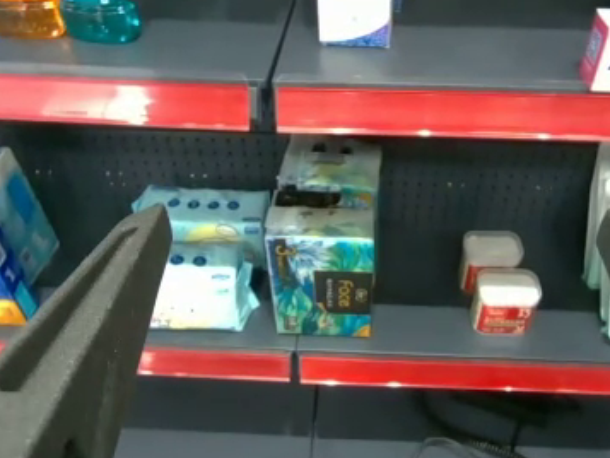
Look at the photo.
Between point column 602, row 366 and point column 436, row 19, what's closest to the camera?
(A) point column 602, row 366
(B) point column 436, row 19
B
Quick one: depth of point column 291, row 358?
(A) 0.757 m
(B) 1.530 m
A
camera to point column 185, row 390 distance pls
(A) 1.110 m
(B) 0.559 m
A
